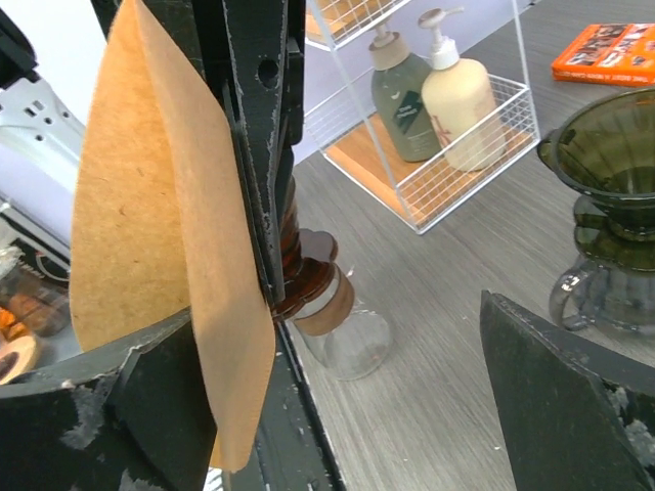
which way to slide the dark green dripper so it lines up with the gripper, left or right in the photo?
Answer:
left
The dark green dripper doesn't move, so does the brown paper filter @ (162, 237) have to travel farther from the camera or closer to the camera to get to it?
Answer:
farther
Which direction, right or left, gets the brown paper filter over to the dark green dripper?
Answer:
right
